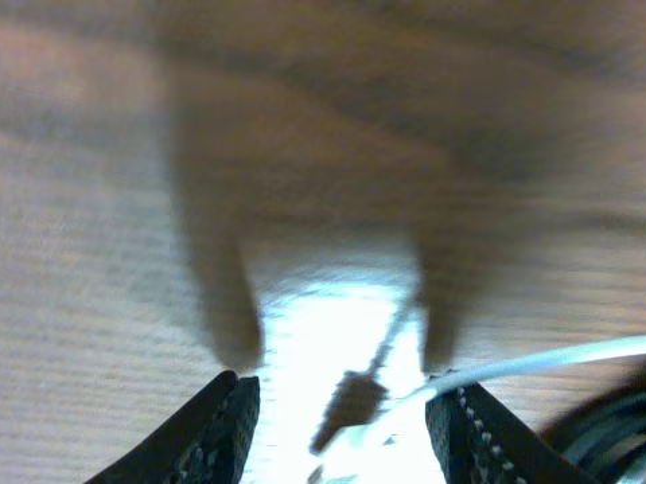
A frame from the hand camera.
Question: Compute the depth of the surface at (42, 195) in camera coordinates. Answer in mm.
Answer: It's about 89 millimeters away.

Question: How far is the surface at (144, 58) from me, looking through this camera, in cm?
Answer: Looks like 7.8 centimeters.

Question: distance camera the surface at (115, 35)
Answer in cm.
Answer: 7.7 centimeters from the camera.

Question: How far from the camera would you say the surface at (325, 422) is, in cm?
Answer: Around 10.9 centimeters.

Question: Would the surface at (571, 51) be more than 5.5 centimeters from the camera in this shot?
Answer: yep

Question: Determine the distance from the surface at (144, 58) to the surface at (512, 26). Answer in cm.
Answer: approx 6.4 centimeters

